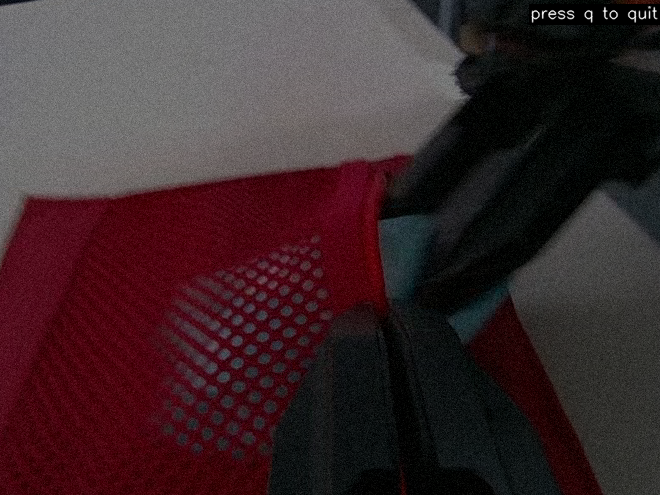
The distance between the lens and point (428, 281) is 4.7in.
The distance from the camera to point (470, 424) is 2.4in.
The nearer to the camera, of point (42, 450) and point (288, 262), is point (42, 450).
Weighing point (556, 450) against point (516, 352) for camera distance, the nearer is point (556, 450).
